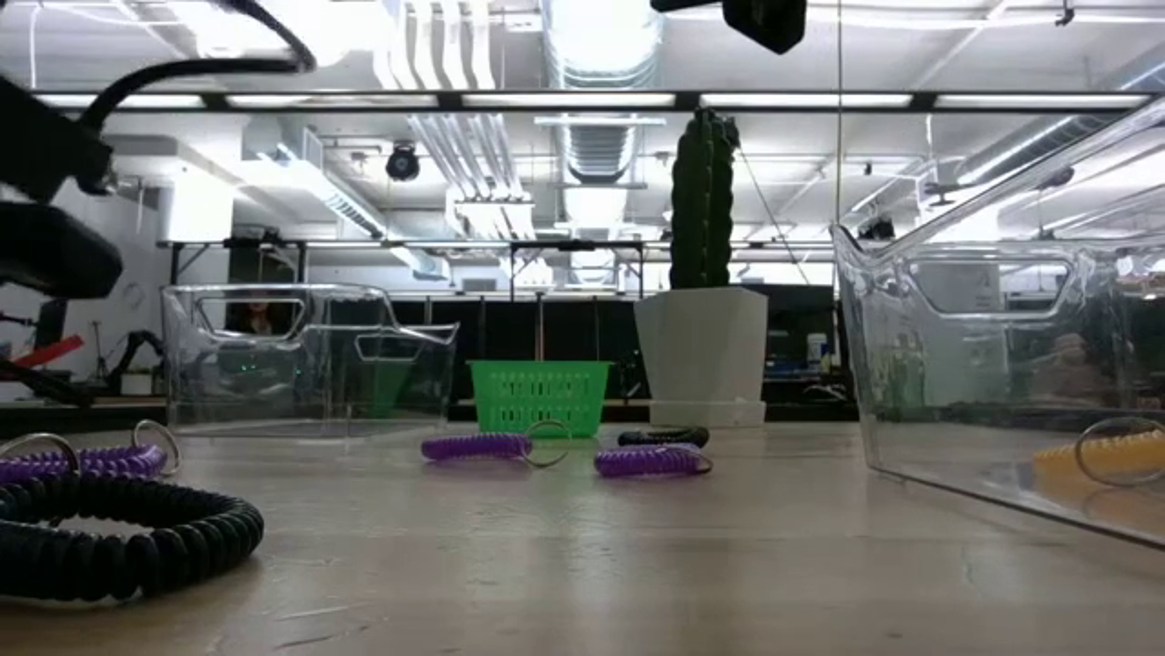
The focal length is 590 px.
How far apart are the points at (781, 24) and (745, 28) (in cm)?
3.9
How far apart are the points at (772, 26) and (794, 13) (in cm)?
3.3
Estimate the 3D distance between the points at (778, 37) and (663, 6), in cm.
9.5
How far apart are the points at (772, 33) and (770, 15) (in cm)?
1.1
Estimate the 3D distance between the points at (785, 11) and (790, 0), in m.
0.006
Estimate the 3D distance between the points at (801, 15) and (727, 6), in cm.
5.7
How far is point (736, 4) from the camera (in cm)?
41.9
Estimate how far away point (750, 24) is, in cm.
41.5
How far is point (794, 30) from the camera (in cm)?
38.7
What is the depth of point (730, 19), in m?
0.425
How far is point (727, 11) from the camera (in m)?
0.419
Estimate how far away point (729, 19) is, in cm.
42.5
